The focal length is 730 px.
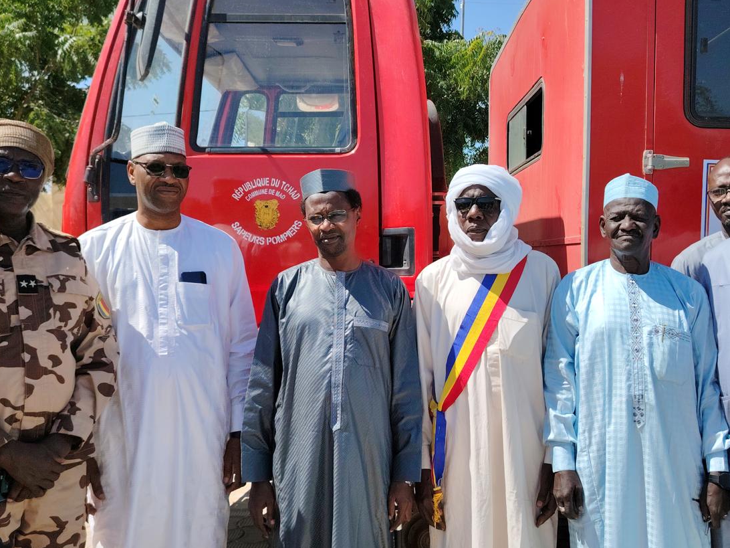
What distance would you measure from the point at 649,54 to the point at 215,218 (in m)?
1.75

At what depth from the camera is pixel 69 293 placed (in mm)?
2227

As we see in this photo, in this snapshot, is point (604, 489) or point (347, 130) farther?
point (347, 130)

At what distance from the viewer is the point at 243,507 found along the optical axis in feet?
11.2

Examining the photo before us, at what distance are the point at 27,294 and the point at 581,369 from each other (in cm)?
165

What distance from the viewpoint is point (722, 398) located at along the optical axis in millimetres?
2169

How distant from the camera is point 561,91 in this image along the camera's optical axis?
9.74 ft

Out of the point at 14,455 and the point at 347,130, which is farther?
the point at 347,130

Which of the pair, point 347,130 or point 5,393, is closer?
point 5,393

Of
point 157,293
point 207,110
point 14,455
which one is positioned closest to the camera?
point 14,455

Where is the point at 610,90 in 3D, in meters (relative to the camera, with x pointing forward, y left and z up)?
(2.65, -0.91, 0.68)

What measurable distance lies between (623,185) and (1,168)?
1849 millimetres

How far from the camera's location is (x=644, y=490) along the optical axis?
7.07 feet

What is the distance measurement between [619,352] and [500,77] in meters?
2.87

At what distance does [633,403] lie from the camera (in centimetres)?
216

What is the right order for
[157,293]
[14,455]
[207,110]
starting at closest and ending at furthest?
[14,455] < [157,293] < [207,110]

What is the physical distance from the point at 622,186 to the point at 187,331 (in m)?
1.48

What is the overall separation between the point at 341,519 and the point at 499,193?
3.75 ft

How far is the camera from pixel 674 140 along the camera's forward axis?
104 inches

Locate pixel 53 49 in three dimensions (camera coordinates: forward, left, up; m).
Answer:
(10.45, 4.29, 3.09)

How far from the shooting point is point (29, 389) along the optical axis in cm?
213

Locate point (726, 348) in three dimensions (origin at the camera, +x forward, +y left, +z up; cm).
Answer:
(217, -111, -23)

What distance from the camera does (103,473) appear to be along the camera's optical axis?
243cm
